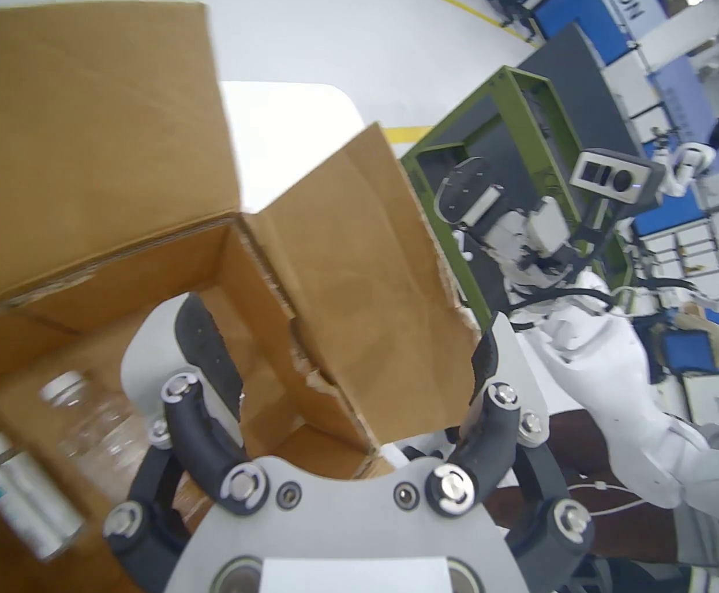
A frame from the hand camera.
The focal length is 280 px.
sensor-to-spot at (512, 49) distance (meters) = 3.218
distance from camera to the spot at (503, 131) (meters) = 0.944
camera-to-spot at (186, 243) distance (meters) = 0.214
the spot at (232, 296) depth from viewpoint (meters) = 0.325
lens-to-spot at (92, 111) distance (meters) = 0.138
3D distance between the spot at (242, 85) and the spot at (262, 215) (meters) = 0.351
the spot at (262, 215) compared to the spot at (242, 85), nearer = spot at (262, 215)
